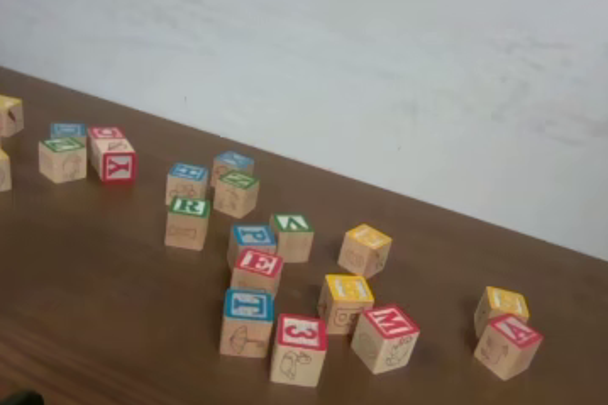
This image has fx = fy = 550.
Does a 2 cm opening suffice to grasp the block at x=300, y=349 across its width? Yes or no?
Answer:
No
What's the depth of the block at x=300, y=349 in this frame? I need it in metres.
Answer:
Looks like 0.328 m.
